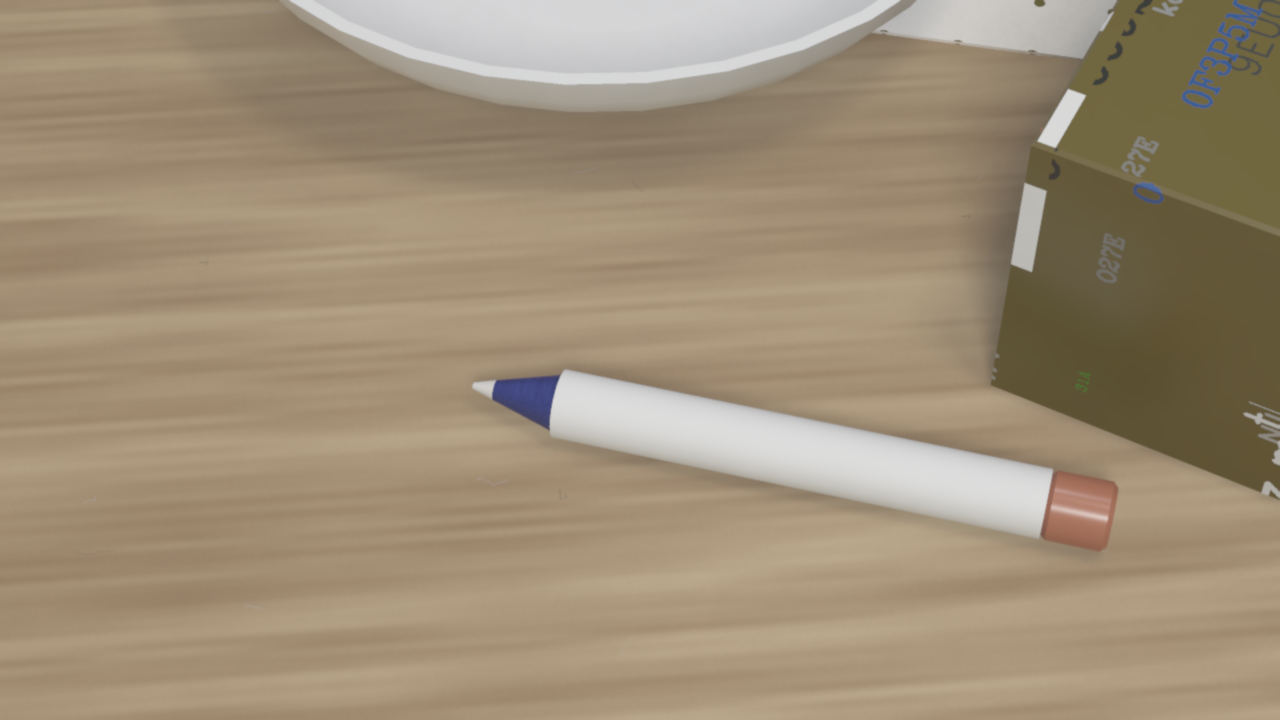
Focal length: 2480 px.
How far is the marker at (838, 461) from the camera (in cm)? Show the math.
True size ≈ 12.6 cm
Edges: (473, 387), (1113, 517)
Size in pixels = √((1113 - 473)² + (517 - 387)²) = 653 px
Distance = focal length × true size / size in pixels = 2480 × 12.6 / 653 = 47.9 cm
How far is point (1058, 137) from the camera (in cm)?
44.0
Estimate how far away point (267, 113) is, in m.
0.545
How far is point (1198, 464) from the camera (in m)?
0.481
